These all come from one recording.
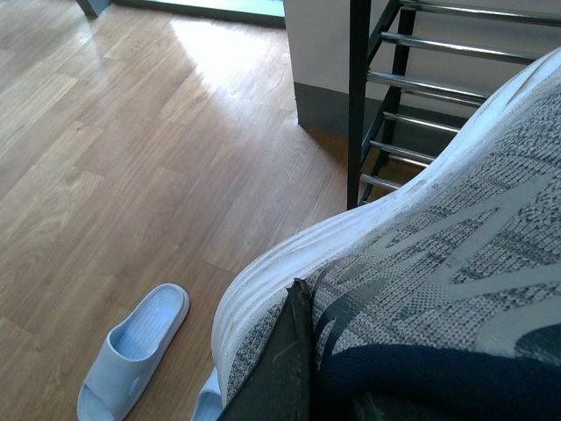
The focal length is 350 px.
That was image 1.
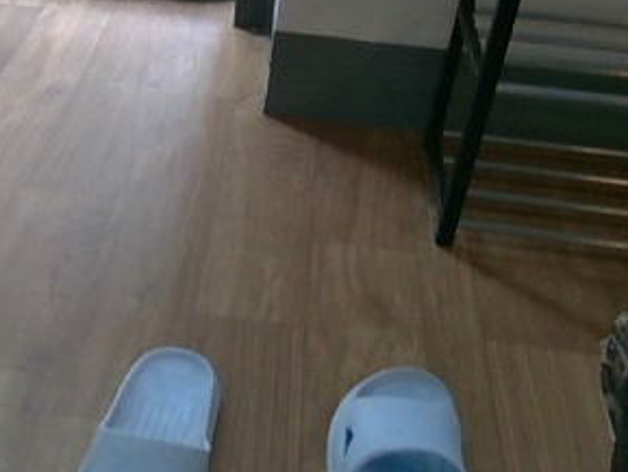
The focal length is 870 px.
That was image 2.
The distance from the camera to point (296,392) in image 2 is 0.74 m.
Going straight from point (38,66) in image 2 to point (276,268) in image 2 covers 0.53 m.
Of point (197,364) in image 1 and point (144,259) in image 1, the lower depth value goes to point (197,364) in image 1.
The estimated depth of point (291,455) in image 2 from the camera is 0.69 m.
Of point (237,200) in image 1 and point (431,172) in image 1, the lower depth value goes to point (431,172) in image 1.
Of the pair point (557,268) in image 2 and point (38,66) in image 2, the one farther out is point (38,66) in image 2.
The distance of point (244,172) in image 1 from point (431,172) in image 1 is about 0.73 m.
